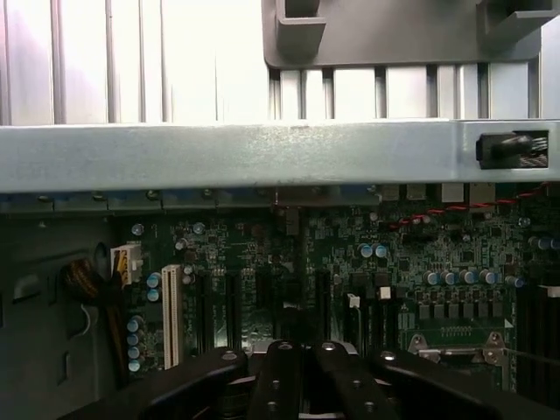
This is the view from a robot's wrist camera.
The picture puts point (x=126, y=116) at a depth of 10 inches.
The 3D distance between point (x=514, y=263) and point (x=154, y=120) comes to 11 inches.
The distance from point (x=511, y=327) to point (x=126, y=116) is 12 inches.
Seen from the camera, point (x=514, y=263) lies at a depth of 10 inches.
